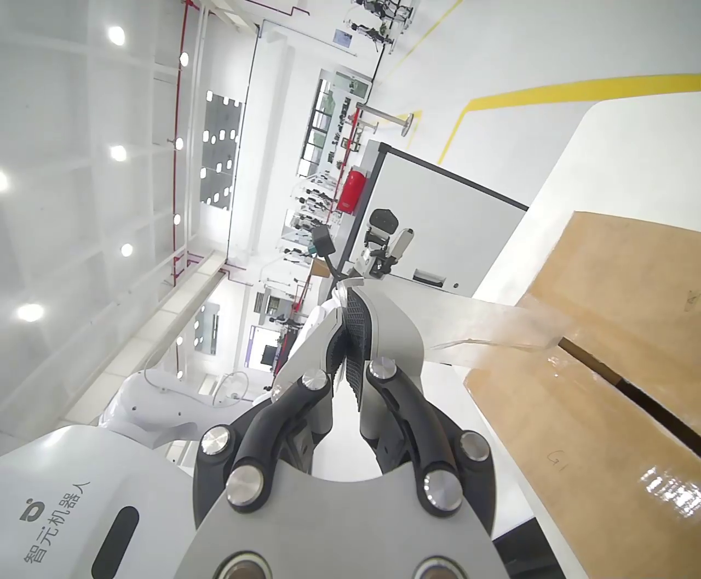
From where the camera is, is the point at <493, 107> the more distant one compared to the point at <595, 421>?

yes

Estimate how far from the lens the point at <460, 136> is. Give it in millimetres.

2025mm

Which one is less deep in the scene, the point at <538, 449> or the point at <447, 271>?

the point at <538, 449>

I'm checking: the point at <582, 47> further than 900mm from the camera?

yes

